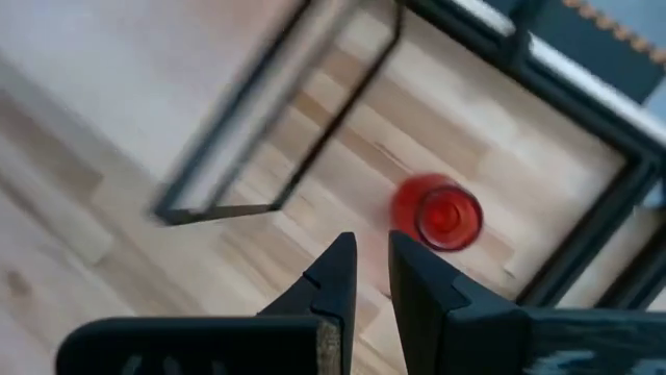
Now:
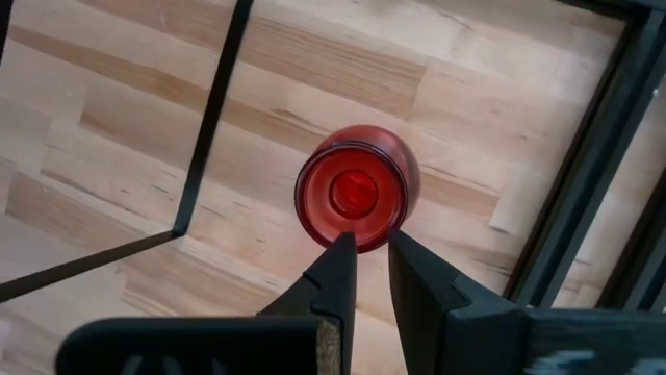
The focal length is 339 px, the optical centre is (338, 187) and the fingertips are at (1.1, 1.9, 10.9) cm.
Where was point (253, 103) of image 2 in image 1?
[362, 134]
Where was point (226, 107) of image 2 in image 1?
[342, 131]
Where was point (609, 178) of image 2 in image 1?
[591, 257]
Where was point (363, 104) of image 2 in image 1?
[440, 159]
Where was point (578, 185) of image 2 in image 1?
[570, 258]
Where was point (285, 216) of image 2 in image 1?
[358, 218]
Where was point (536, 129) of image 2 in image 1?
[553, 212]
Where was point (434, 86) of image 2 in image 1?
[492, 162]
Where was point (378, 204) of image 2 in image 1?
[456, 228]
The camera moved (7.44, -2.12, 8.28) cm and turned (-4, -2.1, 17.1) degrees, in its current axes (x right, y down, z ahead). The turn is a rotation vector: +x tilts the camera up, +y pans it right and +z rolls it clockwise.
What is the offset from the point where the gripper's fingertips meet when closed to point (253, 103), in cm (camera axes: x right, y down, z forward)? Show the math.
In image 1: (362, 134)
Lens distortion: small
Without the rotation = (362, 134) rotated by (4, 2.1, -17.1) degrees = (354, 103)
Disparity in x = 354 - 253 = 101 px
Pixels from centre = 354 - 338 = 16 px
Depth = (focal length · move right - pixels from centre · move ahead) / disparity = (339 · 7.44 - 16 · 8.28) / 101 = (2522.16 - 132.48) / 101 = 2389.68 / 101 = 23.7 cm
Right of the camera = (x - centre x) · depth / focal length = (253 - 338) · 23.7 / 339 = -5.9 cm
Down from the camera = (y - centre y) · depth / focal length = (103 - 187) · 23.7 / 339 = -5.9 cm
From the fingertips = (right, down, depth) - fingertips = (-5.9, -5.9, 23.7) - (1.1, 1.9, 10.9) = (-7.0, -7.8, 12.8) cm
Would closing now pinch that exact spot? no
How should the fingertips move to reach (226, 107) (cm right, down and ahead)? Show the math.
In image 1: (342, 131)
Lens distortion: small
Without the rotation = (342, 131) rotated by (4, 2.1, -17.1) degrees = (334, 106)
Disparity in x = 334 - 226 = 108 px
Pixels from centre = 334 - 338 = -4 px
Depth = (focal length · move right - pixels from centre · move ahead) / disparity = (339 · 7.44 - (-4) · 8.28) / 108 = (2522.16 - (-33.12)) / 108 = 2555.28 / 108 = 23.7 cm
Right of the camera = (x - centre x) · depth / focal length = (226 - 338) · 23.7 / 339 = -7.8 cm
Down from the camera = (y - centre y) · depth / focal length = (107 - 187) · 23.7 / 339 = -5.6 cm
From the fingertips = (right, down, depth) - fingertips = (-7.8, -5.6, 23.7) - (1.1, 1.9, 10.9) = (-8.9, -7.5, 12.8) cm
Would closing now pinch that exact spot? no
